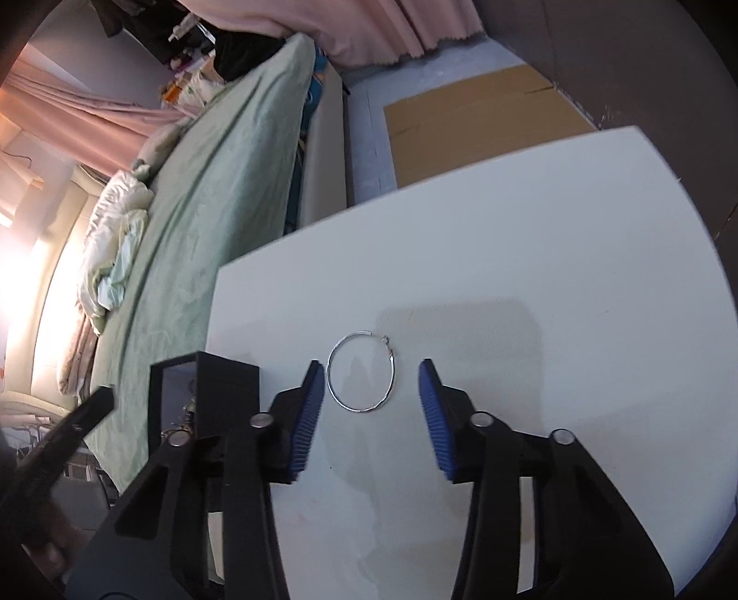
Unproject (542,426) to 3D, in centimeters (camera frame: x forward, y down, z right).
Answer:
(11.3, 6.6, 8.7)

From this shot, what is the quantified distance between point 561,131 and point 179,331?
1042mm

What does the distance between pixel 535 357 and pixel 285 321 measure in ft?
0.599

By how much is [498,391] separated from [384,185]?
33.05 inches

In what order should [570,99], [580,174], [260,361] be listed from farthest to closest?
[570,99] > [260,361] > [580,174]

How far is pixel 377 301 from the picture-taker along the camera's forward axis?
0.188 meters

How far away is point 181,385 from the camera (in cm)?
22.8

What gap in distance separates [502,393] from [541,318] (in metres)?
0.045

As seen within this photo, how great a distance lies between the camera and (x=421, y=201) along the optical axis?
19.8 cm

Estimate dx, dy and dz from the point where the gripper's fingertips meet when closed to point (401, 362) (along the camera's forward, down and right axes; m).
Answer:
(0.036, 0.003, 0.018)

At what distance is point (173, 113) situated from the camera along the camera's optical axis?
1.163 metres

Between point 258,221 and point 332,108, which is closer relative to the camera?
point 258,221

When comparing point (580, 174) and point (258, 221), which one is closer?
point (580, 174)

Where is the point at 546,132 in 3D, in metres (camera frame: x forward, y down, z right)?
(0.634, -0.498, 0.538)

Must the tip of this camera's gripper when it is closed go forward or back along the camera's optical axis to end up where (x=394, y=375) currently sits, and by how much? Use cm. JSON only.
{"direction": "forward", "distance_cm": 3.5}

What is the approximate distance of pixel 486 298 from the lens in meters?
0.153

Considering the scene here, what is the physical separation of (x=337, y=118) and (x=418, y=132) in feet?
0.989

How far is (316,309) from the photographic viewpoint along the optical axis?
211 millimetres

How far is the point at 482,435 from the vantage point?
6.9cm

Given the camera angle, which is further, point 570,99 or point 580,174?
point 570,99

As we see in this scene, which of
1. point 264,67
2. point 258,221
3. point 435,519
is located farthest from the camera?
point 264,67

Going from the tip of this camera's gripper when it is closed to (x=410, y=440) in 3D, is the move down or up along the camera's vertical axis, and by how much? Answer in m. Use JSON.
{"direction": "down", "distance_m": 0.046}

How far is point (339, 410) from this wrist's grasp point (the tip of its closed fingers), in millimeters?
61

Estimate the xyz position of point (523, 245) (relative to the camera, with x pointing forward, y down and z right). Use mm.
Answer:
(150, -30, 92)

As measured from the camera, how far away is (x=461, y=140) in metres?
0.780

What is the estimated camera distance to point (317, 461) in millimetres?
166

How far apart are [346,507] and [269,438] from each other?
0.120 metres
